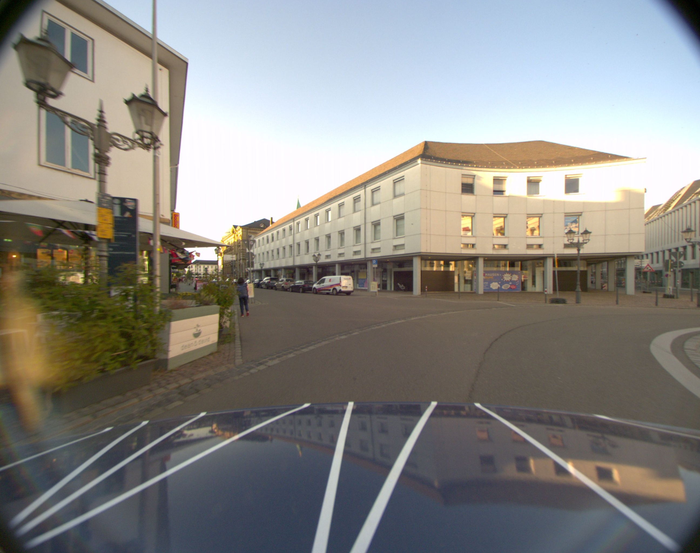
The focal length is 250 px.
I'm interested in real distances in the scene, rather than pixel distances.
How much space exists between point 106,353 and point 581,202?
3109cm

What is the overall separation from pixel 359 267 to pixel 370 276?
15.2 meters

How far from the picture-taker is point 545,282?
2323 centimetres

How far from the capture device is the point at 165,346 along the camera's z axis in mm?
3950

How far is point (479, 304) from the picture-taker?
14.7 metres

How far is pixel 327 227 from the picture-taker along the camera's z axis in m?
33.4

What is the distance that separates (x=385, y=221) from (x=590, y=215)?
18.0 m

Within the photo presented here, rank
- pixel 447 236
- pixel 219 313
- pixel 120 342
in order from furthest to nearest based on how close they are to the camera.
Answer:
pixel 447 236 → pixel 219 313 → pixel 120 342

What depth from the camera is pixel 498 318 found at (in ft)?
31.5

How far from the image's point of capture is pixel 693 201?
117ft

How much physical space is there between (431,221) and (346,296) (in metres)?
9.78

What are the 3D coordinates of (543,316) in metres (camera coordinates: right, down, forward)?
(7.84, 1.53, 10.03)

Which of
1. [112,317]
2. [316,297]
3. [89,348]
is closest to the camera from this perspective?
[89,348]

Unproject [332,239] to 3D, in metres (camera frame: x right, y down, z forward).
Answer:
(-2.42, -5.22, 32.18)

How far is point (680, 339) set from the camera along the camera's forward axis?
20.2 feet

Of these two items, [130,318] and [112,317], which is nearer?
[112,317]

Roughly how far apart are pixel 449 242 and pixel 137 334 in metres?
22.0

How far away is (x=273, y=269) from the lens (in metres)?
52.5

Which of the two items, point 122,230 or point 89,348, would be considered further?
point 122,230

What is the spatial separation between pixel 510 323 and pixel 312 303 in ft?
36.0

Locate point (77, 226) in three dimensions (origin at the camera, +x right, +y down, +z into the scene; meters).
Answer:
(-5.04, -0.98, 4.52)

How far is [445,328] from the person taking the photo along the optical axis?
25.9 feet

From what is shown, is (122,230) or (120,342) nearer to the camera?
(120,342)
